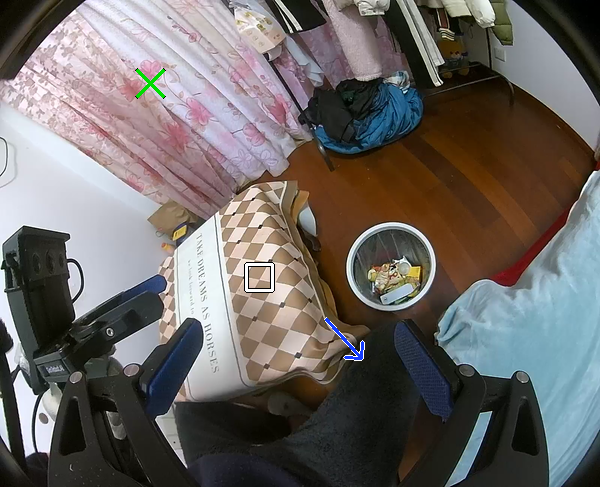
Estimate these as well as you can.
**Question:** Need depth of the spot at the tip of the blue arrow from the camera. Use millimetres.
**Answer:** around 370 mm

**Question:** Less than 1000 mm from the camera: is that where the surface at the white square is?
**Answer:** yes

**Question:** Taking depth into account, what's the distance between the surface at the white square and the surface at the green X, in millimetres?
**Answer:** around 1039 mm

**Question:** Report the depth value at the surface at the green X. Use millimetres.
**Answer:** around 675 mm

